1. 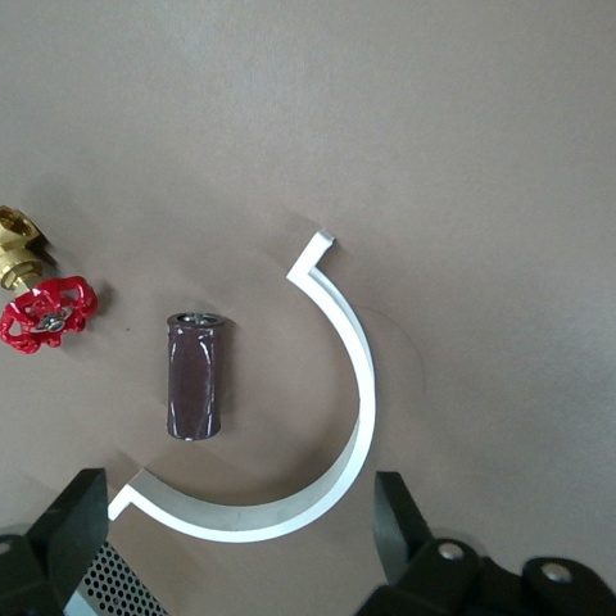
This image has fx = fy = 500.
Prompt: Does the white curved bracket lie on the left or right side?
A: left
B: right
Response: A

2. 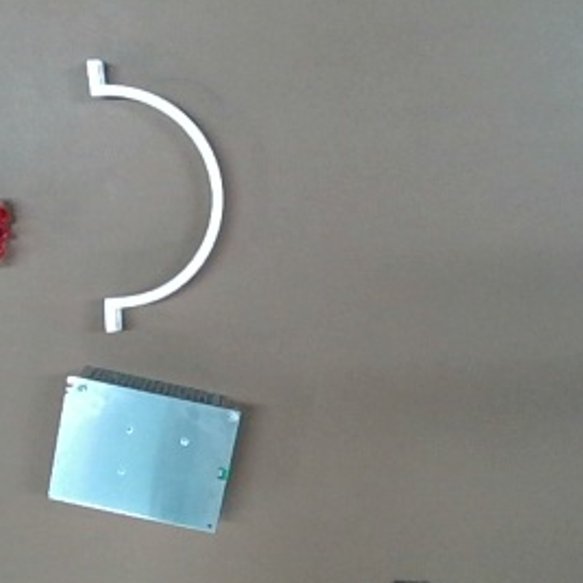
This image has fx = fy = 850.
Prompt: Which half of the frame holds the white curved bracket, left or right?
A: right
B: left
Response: B

